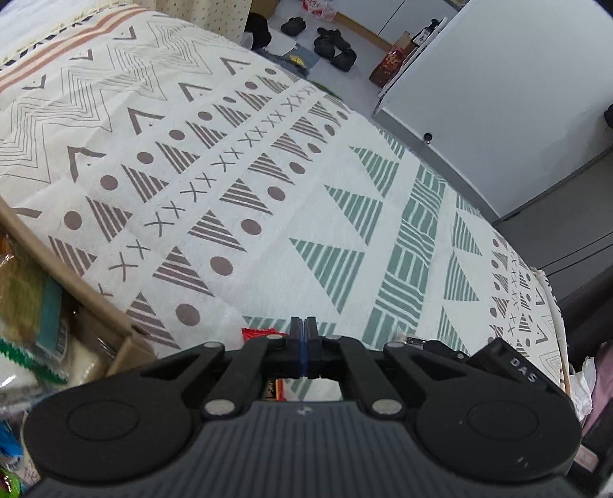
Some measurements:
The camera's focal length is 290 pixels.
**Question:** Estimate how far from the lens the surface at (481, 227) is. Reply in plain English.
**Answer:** The surface at (481, 227) is at a depth of 39 centimeters.

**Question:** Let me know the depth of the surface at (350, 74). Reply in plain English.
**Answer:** From the viewpoint of this photo, the surface at (350, 74) is 133 centimeters away.

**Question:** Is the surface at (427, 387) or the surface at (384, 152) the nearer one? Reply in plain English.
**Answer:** In the depth comparison of the surface at (427, 387) and the surface at (384, 152), the closer one is the surface at (427, 387).

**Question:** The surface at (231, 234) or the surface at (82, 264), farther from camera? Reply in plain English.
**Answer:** Between the surface at (231, 234) and the surface at (82, 264), the greater distance from the camera belongs to the surface at (231, 234).

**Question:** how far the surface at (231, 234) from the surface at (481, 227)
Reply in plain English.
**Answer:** From the surface at (231, 234) to the surface at (481, 227) it is 38 centimeters.

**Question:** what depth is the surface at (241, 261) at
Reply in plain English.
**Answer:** The depth of the surface at (241, 261) is 21 centimeters.

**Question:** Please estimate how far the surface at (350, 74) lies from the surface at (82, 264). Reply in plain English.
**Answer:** As the crow flies, the surface at (350, 74) to the surface at (82, 264) is 159 centimeters.

